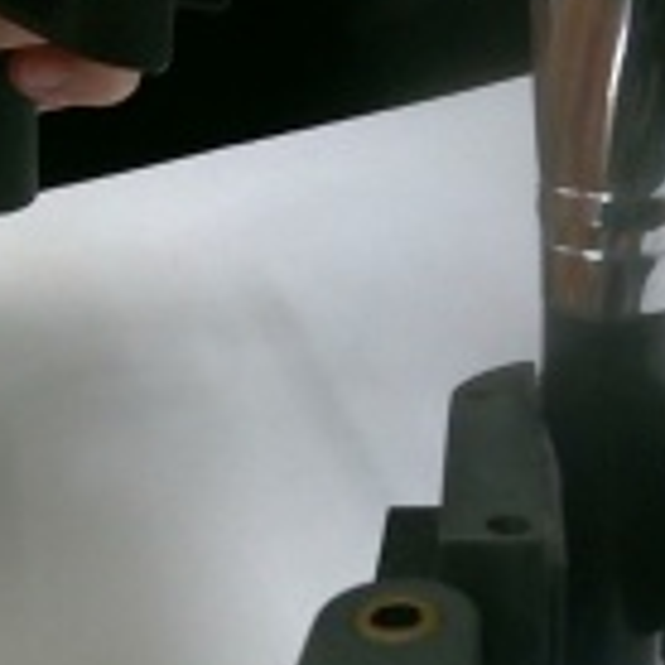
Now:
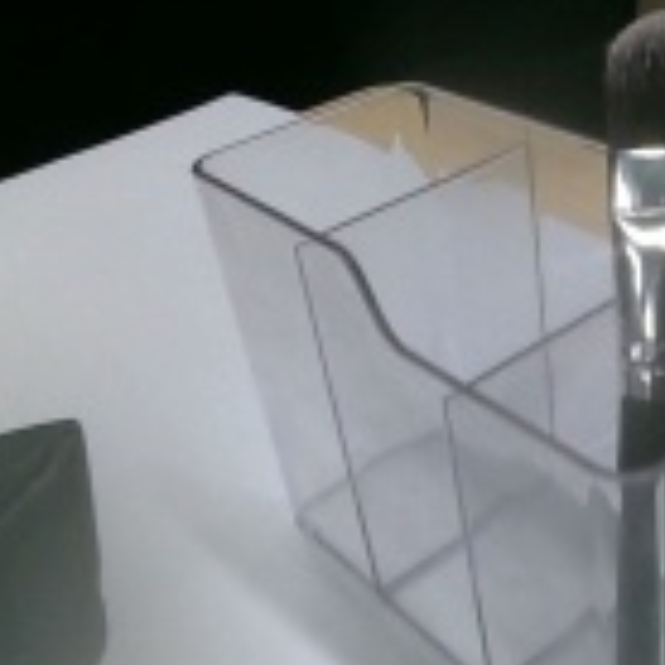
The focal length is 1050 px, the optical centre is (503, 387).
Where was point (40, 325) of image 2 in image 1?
out of view
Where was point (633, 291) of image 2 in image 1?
out of view
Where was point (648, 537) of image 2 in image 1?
out of view
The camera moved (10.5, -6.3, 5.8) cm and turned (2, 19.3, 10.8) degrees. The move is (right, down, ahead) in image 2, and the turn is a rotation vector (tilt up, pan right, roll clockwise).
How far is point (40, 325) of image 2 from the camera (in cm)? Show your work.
In image 1: out of view, so can't triangulate
Estimated depth ≈ 37.5 cm
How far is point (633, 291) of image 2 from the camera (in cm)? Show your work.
In image 1: out of view, so can't triangulate
Estimated depth ≈ 19.0 cm
